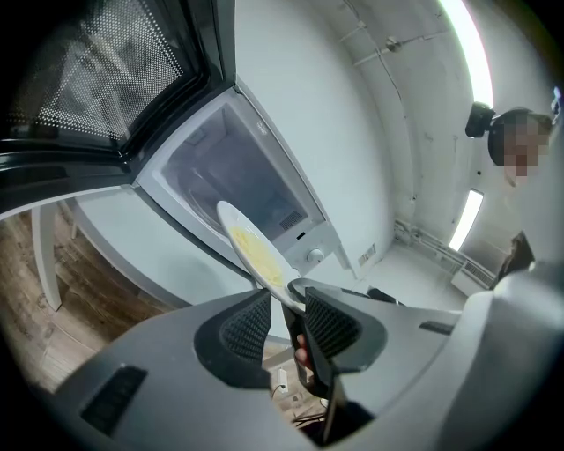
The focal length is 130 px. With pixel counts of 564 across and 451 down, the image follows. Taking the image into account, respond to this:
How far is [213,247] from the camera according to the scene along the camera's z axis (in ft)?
0.86

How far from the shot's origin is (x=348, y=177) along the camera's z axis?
5.475 feet

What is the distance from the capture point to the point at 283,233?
0.32 metres

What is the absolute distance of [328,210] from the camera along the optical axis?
179.1 centimetres

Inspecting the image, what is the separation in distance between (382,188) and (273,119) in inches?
85.37

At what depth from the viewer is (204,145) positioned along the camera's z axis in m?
0.34

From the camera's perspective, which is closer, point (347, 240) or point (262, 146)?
point (262, 146)

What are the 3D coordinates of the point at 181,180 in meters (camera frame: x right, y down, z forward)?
(-0.241, -0.108, 0.263)

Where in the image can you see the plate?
[255,251]

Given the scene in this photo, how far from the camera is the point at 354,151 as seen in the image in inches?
59.96

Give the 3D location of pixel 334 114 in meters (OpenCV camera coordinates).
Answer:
(0.603, -1.297, 1.221)

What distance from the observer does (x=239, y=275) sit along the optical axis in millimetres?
311

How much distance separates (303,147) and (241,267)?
1.41m

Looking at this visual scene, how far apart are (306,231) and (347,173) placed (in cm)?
171.0

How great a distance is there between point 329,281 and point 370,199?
190.0 cm

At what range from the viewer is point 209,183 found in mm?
398

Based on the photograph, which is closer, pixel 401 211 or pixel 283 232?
pixel 283 232

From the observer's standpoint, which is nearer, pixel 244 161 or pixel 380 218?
pixel 244 161
